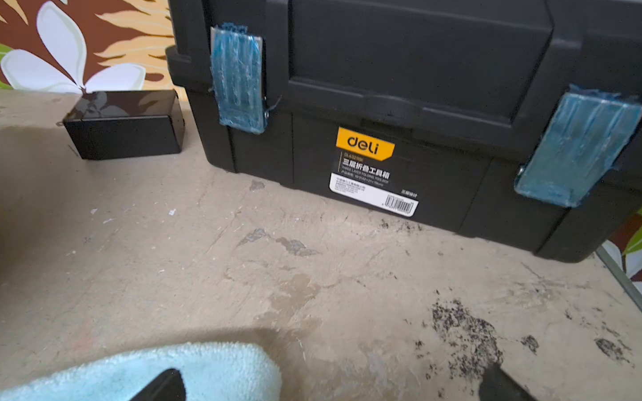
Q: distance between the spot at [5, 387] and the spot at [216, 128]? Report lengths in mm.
229mm
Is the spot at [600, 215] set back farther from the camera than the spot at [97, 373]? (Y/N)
Y
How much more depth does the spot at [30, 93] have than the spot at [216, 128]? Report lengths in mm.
157mm
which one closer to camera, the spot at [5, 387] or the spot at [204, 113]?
the spot at [5, 387]
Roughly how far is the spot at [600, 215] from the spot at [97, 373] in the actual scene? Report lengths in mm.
340mm
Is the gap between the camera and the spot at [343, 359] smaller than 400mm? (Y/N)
Y
